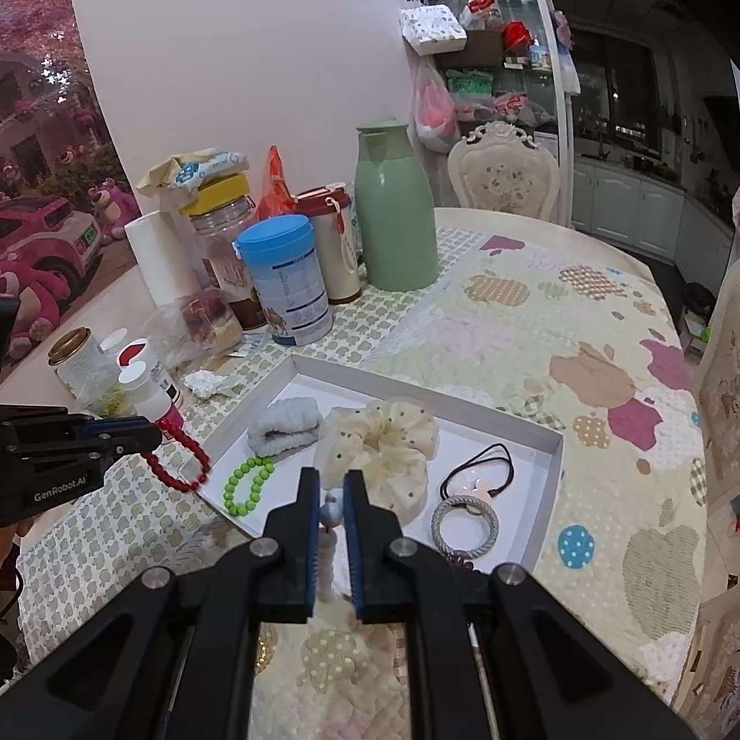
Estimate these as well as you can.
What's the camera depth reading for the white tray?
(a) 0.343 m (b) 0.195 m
(a)

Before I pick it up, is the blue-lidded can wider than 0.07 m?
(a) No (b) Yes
(b)

